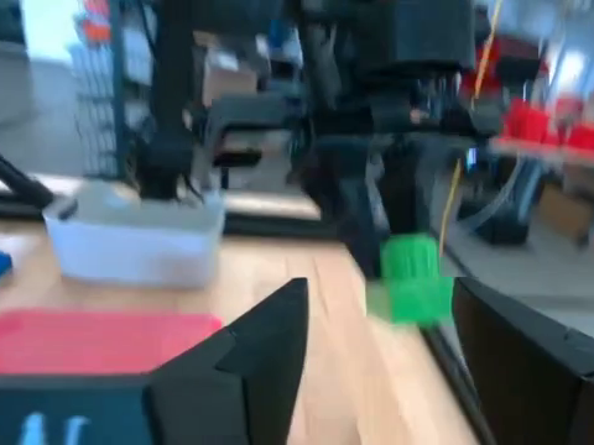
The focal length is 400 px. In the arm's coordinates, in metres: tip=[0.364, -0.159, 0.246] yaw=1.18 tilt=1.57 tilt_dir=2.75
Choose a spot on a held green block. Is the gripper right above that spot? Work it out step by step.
Held green block: at (412, 283)
Spot straight below the gripper: below the image
Gap right in the image ≈ 0.025 m
Gap up in the image ≈ 0.059 m
Image right, in the arm's axes = (cos(yaw), sin(yaw)) = (cos(1.18), sin(1.18)) = (0.381, 0.925)
Image up, in the arm's axes = (-sin(yaw), cos(yaw)) = (-0.925, 0.381)
Move = gap right · image right + gap up · image up = 0.025 · (0.381, 0.925) + 0.059 · (-0.925, 0.381) = (-0.045, 0.046) m
Target = tip + move = (0.364, -0.159) + (-0.045, 0.046) = (0.319, -0.113) m
Length of the move = √((-0.045)² + 0.046²) = 0.064 m
Lined up (within 0.02 m)? 0.064 ≥ 0.02, so no
